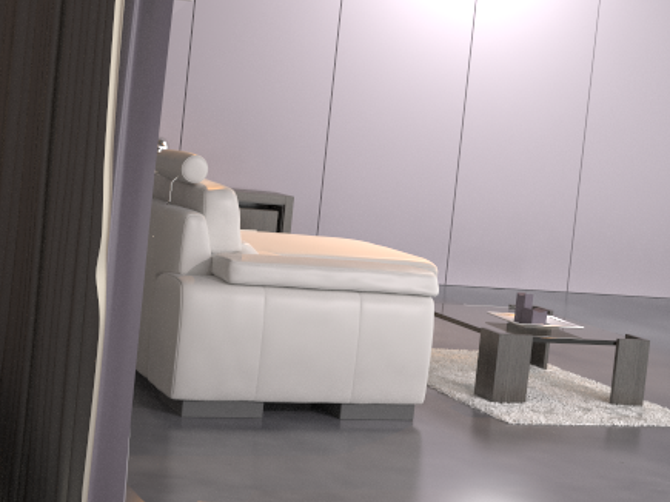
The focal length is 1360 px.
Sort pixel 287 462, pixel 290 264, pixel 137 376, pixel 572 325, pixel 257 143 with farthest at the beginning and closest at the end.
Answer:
pixel 257 143 > pixel 572 325 > pixel 137 376 > pixel 290 264 > pixel 287 462

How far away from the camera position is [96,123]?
8.07 feet

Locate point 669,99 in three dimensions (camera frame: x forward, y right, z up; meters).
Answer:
(10.09, 2.49, 1.13)

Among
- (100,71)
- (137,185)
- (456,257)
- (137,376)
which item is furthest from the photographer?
(456,257)

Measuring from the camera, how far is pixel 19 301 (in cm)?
313

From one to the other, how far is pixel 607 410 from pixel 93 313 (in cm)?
335

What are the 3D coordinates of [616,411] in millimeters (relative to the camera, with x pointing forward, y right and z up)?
(5359, 1107, -631)

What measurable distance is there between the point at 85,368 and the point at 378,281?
7.82ft

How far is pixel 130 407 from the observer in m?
2.86

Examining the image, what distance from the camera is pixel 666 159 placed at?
10140 millimetres

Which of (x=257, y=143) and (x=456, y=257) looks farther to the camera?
(x=456, y=257)

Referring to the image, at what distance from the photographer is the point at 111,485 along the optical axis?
287cm

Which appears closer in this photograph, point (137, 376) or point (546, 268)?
point (137, 376)

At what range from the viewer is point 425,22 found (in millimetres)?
9270

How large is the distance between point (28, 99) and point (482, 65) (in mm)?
6613

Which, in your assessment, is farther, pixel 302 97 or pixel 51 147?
pixel 302 97

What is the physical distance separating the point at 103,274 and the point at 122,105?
535mm

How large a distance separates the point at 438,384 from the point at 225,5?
399 centimetres

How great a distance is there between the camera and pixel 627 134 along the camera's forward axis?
32.8ft

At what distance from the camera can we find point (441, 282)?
9554 mm

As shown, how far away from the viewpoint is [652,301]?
32.7 feet

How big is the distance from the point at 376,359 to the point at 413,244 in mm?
4748

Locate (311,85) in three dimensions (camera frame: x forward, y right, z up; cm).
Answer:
(902, -15, 110)
